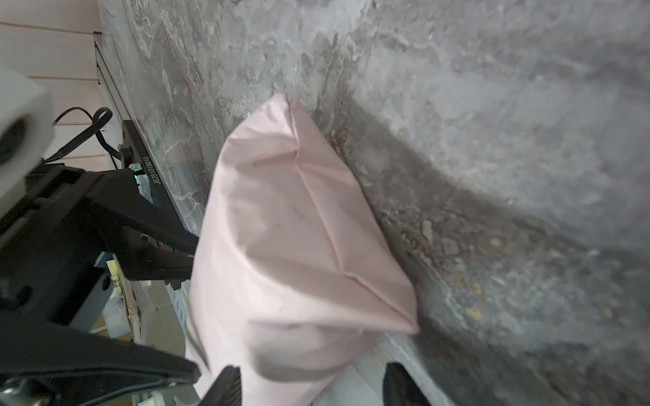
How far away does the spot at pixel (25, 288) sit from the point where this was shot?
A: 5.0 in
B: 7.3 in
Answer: A
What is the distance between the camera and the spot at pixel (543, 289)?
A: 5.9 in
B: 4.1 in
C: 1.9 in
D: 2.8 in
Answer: D
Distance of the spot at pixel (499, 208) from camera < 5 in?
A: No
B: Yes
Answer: B
